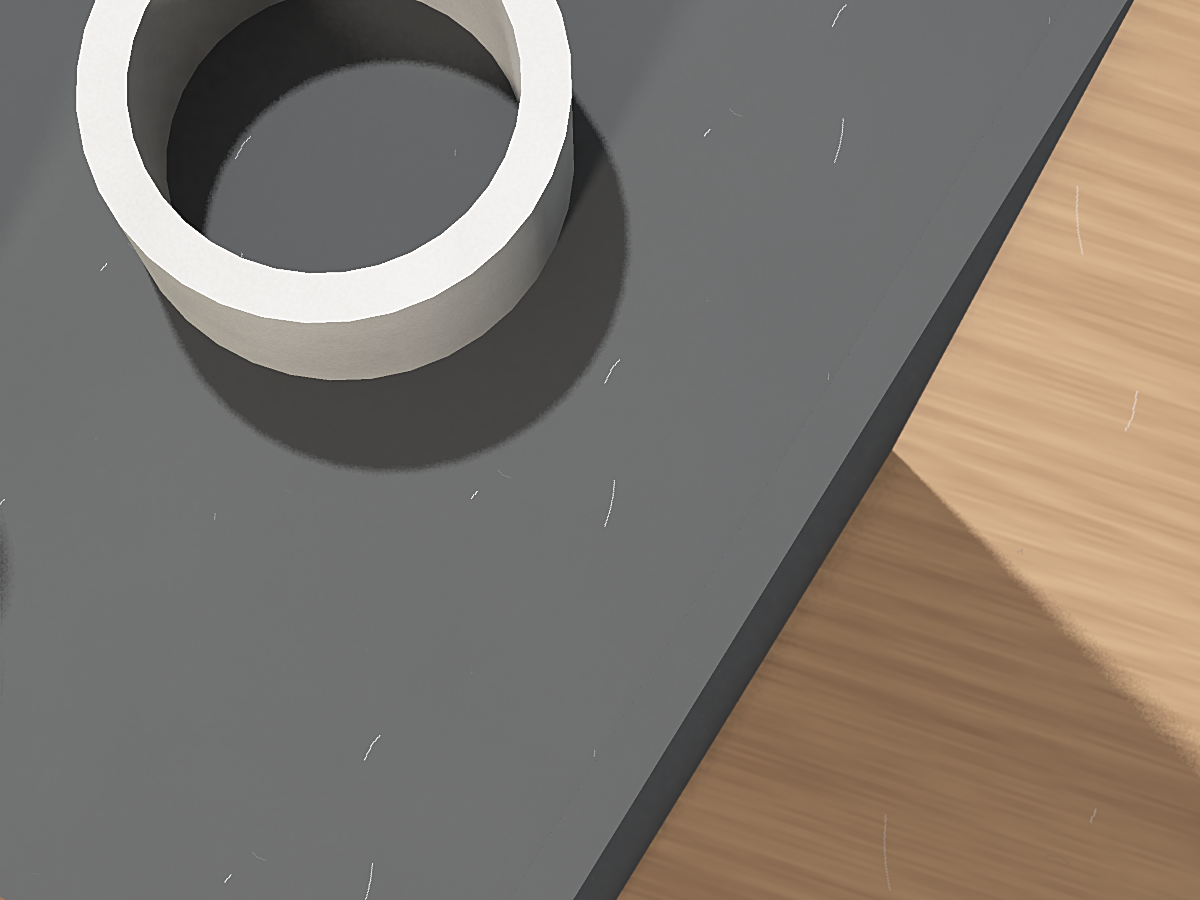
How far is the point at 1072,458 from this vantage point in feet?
3.725

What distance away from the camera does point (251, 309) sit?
0.505 metres

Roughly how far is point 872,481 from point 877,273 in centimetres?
57.3

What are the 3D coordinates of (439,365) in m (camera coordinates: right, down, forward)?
(-0.033, -0.017, 0.552)

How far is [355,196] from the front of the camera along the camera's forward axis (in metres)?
0.559

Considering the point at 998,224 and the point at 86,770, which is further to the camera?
the point at 998,224

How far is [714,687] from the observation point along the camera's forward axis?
2.025 ft

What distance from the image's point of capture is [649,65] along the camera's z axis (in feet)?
1.853

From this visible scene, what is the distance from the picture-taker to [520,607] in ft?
1.777

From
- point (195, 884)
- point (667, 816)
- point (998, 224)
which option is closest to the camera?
point (195, 884)

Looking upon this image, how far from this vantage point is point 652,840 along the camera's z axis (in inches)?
43.08

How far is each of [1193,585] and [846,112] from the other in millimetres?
609

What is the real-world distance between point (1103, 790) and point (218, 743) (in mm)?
644

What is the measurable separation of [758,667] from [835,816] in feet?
0.227

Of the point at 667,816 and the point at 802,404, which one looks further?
the point at 667,816

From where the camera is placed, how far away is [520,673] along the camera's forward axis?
0.539 metres

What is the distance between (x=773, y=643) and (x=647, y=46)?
1.904 feet

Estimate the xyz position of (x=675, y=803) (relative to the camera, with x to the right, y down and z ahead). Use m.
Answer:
(0.031, 0.146, 1.106)

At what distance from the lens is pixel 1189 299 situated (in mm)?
1149

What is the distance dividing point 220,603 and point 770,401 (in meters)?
0.120

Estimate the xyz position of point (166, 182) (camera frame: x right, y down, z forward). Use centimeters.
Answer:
(-9.1, -5.6, 55.8)

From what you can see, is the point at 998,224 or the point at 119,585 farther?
the point at 998,224

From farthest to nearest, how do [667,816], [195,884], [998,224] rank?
[667,816]
[998,224]
[195,884]
